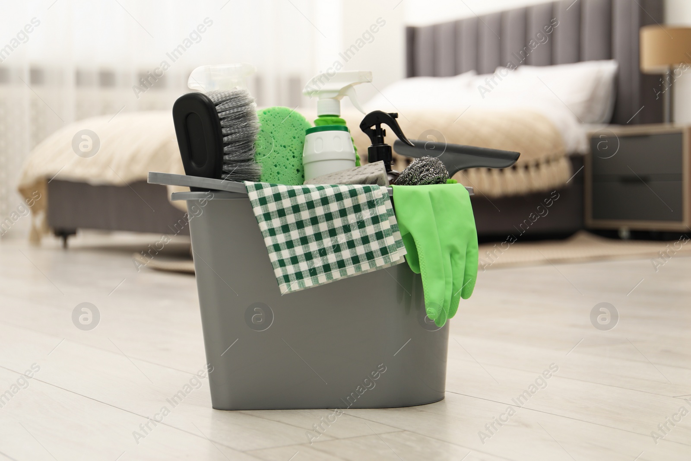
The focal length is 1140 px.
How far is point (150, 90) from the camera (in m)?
4.862
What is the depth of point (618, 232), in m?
4.191
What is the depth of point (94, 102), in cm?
467.0
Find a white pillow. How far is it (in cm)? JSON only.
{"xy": [562, 86], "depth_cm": 423.5}
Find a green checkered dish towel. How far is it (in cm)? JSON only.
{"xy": [324, 231], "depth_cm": 139.7}
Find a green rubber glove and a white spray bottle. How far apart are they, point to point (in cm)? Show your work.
Green rubber glove: at (439, 243), depth ≈ 141.2 cm
White spray bottle: at (330, 124), depth ≈ 152.2 cm
Difference in the image plane ≈ 20.9 cm
Depth difference = 152.2 − 141.2 = 11.0 cm
Distance = √(difference in the image plane² + depth difference²) = √(20.9² + 11.0²) = 23.6 cm
